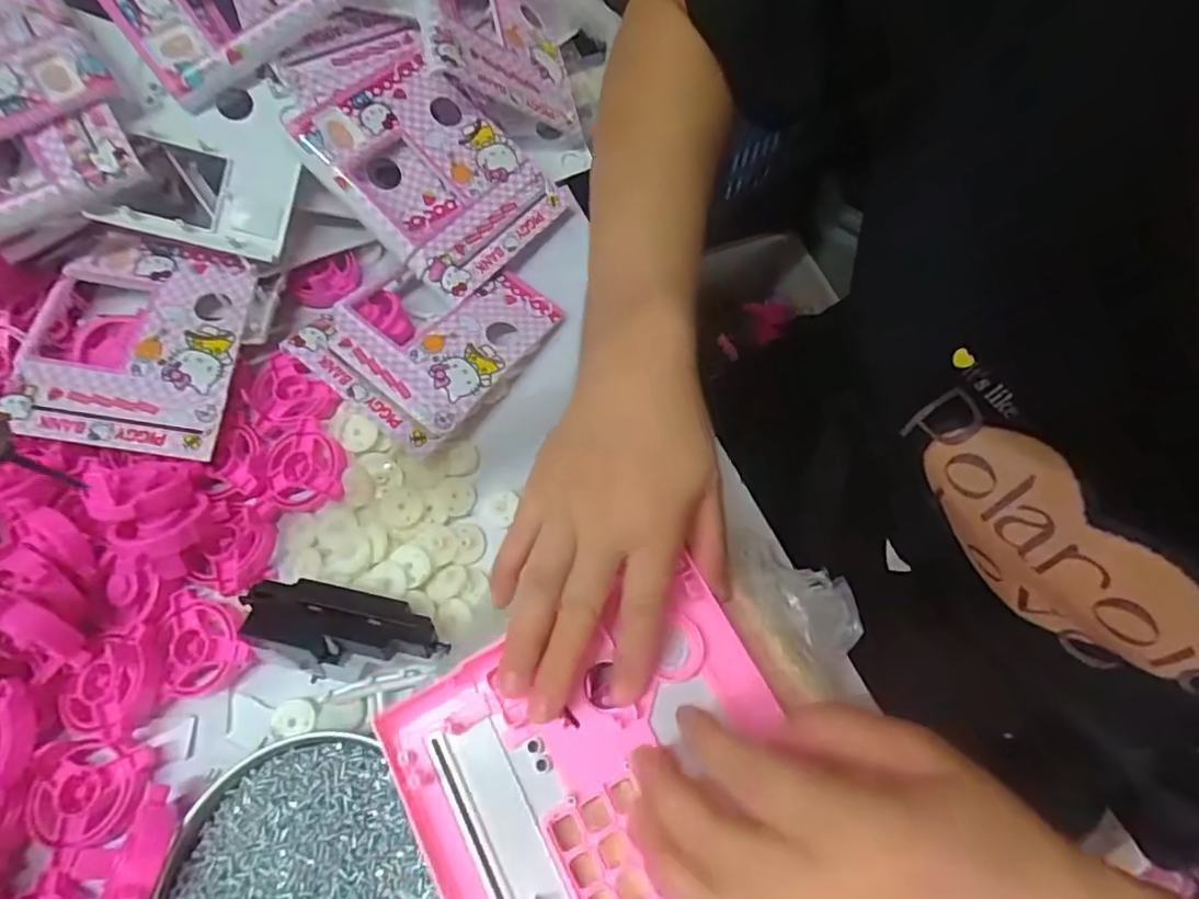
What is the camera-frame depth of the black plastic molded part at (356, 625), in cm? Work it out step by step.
Opposite edges: (243, 601), (447, 646)
Physical span parallel to the image plane ≈ 10.7 cm
Apparent span = √((447 - 243)² + (646 - 601)²) = 209 px
Focal length ≈ 630 px
Distance from the camera = focal length · physical span / apparent span = 630 · 10.7 / 209 = 32.3 cm
